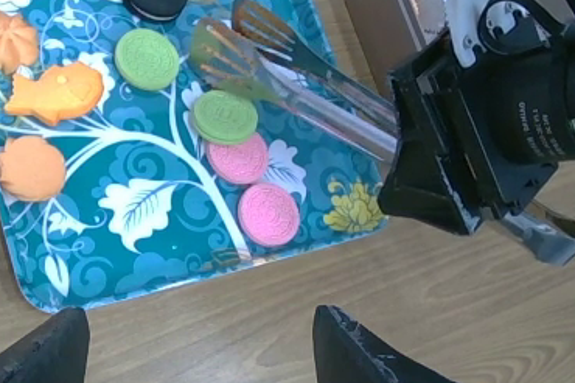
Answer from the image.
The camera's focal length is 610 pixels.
Looking through the wrist camera, on which side of the gripper would you find the orange cookie at (67,92): right or left?
1) right
2) left
Answer:
2
Poking the green cookie at (146,58) so it moves away from the image's vertical centre line: left or right side?
1) right
2) left
Answer:
1
If the robot grabbed at the view's centre and missed the green cookie at (146,58), on which side of the green cookie at (146,58) did that attempt land, right or left?
1) left
2) right
Answer:
2
If the gripper moved right, as seen from its wrist camera, would that carry it toward the orange cookie at (67,92)?
1) yes
2) no
Answer:
2
